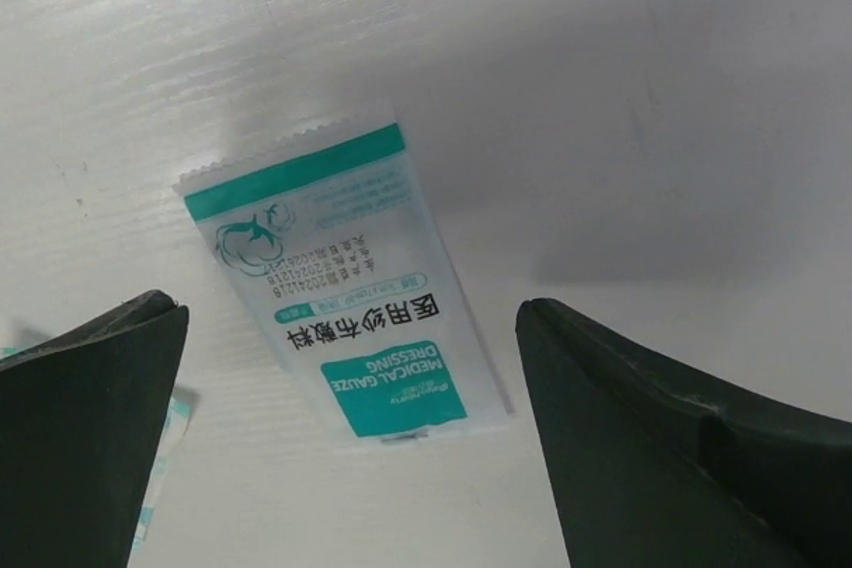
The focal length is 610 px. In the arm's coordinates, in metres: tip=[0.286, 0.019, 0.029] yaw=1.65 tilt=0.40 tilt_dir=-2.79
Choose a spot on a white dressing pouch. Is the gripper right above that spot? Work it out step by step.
White dressing pouch: at (308, 211)
Where the gripper would land: (356, 265)
Offset right in the image ≈ -0.013 m
Offset up in the image ≈ 0.016 m
Image right, in the arm's axes = (cos(yaw), sin(yaw)) = (cos(1.65), sin(1.65)) = (-0.079, 0.997)
Image up, in the arm's axes = (-sin(yaw), cos(yaw)) = (-0.997, -0.079)
Move = offset right × image right + offset up × image up = -0.013 × (-0.079, 0.997) + 0.016 × (-0.997, -0.079) = (-0.015, -0.014) m
Target = tip + move = (0.286, 0.019) + (-0.015, -0.014) = (0.271, 0.005) m
Length of the move = √((-0.015)² + (-0.014)²) = 0.021 m
Lined up (within 0.02 m)? 0.021 ≥ 0.02, so no
